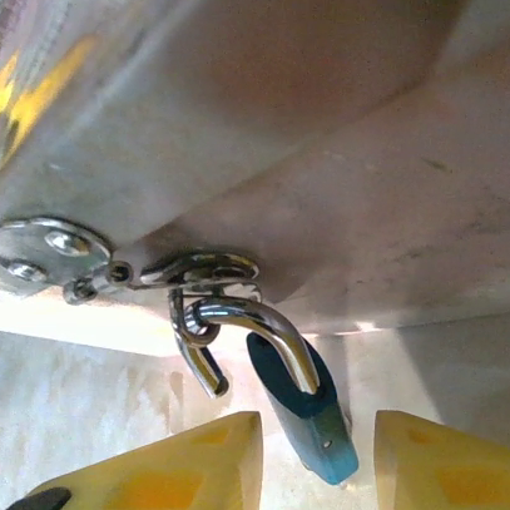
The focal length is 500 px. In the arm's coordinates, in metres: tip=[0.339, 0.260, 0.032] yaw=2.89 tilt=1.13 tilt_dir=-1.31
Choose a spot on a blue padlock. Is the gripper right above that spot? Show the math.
Blue padlock: pixel (302, 417)
Spot straight below the gripper: (320, 435)
Error right in the picture ≈ -0.002 m
Error up in the picture ≈ 0.004 m
Picture right, in the arm's axes = (cos(yaw), sin(yaw)) = (cos(2.89), sin(2.89)) = (-0.969, 0.249)
Picture up, in the arm's axes = (-sin(yaw), cos(yaw)) = (-0.249, -0.969)
Move = error right * picture right + error up * picture up = -0.002 * (-0.969, 0.249) + 0.004 * (-0.249, -0.969) = (0.001, -0.004) m
Target = tip + move = (0.339, 0.260) + (0.001, -0.004) = (0.340, 0.256) m
Length of the move = sqrt(0.001^2 + (-0.004)^2) = 0.004 m
Lined up (within 0.02 m)? 0.004 < 0.02, so yes
